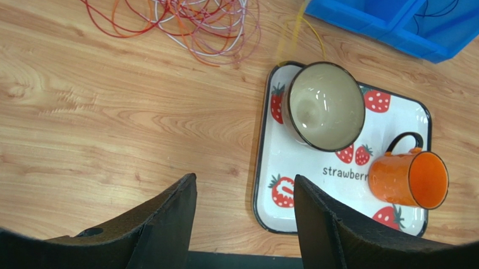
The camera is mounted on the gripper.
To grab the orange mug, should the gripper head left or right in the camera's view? right
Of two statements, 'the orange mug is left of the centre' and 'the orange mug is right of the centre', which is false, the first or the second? the first
